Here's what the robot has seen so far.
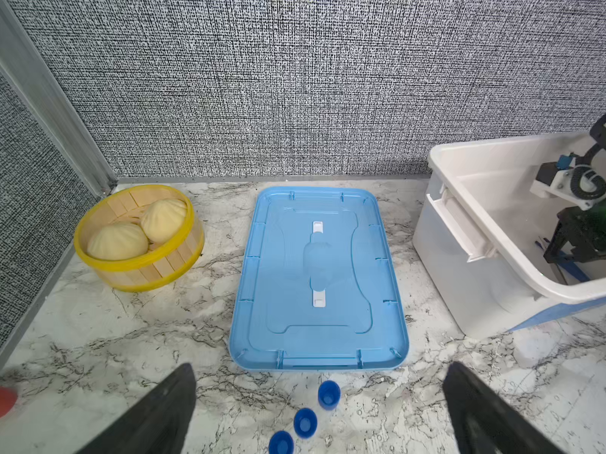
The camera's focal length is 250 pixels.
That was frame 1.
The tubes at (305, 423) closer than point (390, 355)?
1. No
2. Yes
2. Yes
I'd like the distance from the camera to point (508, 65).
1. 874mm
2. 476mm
2. 476mm
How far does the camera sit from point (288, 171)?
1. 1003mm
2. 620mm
2. 620mm
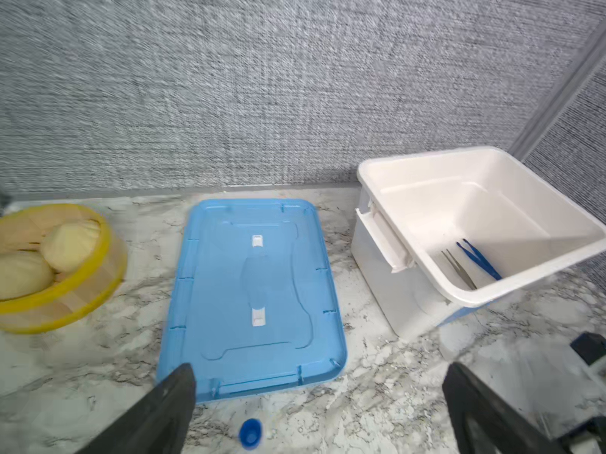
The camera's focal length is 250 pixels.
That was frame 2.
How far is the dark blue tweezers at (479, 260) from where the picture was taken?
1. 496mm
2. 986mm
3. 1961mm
1. 496mm
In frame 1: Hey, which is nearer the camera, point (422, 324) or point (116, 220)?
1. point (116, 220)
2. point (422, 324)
2. point (422, 324)
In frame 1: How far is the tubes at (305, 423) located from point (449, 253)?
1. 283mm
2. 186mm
1. 283mm
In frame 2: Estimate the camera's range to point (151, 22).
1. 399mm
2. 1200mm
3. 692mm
1. 399mm
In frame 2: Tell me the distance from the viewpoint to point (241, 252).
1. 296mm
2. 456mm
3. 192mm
2. 456mm
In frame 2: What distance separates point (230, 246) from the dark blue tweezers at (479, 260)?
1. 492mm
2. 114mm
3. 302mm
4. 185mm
1. 492mm
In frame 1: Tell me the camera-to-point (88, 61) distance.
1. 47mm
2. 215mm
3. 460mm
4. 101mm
3. 460mm
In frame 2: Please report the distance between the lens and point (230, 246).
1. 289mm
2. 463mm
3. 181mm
2. 463mm
